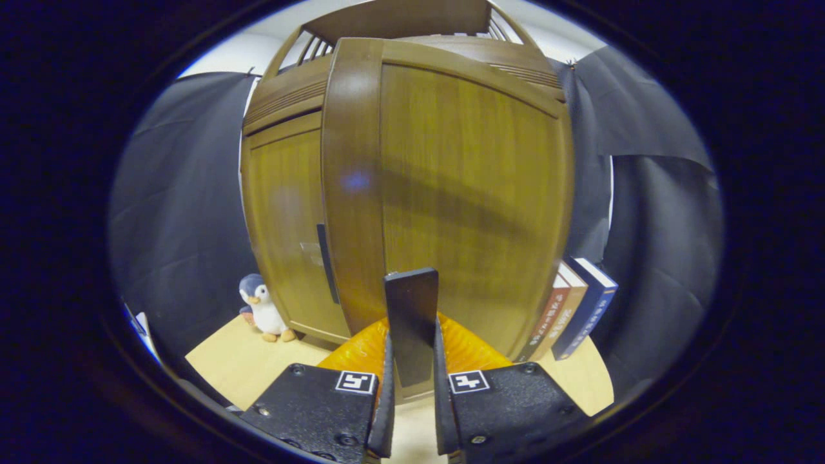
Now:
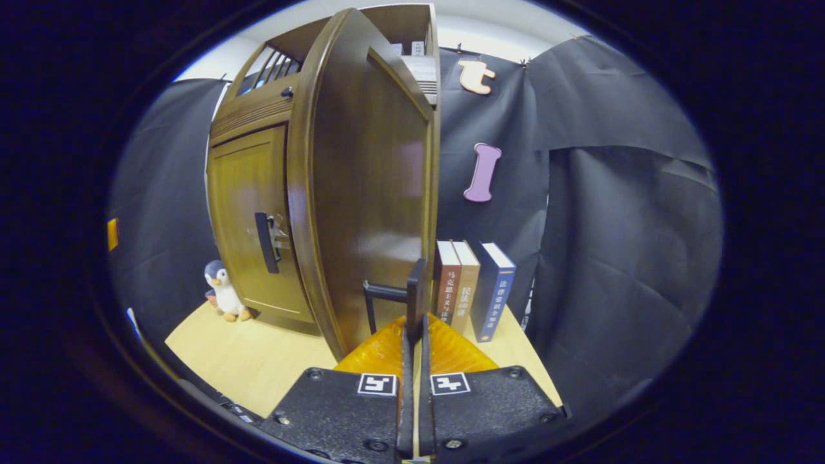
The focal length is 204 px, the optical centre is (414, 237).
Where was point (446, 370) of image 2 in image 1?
on the gripper
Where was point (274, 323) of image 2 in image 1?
[323, 346]
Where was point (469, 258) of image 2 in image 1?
[574, 278]
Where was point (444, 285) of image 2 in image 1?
[548, 309]
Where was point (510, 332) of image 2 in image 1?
[585, 349]
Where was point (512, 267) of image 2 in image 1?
[614, 286]
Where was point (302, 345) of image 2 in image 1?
hidden
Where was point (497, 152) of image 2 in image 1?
hidden
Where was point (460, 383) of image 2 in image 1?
on the gripper
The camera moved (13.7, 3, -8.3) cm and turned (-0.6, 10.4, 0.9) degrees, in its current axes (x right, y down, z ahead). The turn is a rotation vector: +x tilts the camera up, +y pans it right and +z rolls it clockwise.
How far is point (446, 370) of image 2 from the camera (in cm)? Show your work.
Match in image 1: it moves with the camera, so can't triangulate
Depth by eye: about 7.4 cm
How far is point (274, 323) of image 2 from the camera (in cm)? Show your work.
Match in image 1: (323, 346)
Lens distortion: too large to triangulate
Depth by eye: about 49.6 cm
